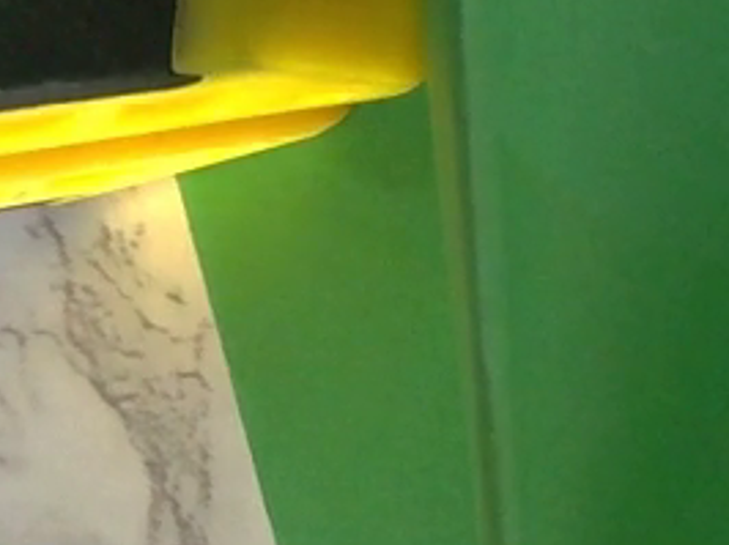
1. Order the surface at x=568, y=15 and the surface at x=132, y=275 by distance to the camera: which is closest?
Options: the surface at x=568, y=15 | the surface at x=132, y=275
the surface at x=568, y=15
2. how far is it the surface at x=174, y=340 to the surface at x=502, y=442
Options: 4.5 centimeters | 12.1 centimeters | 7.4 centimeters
4.5 centimeters
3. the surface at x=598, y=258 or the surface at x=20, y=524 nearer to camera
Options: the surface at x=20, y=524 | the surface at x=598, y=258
the surface at x=598, y=258
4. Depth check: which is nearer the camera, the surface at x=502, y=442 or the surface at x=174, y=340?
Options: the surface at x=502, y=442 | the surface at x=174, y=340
the surface at x=502, y=442
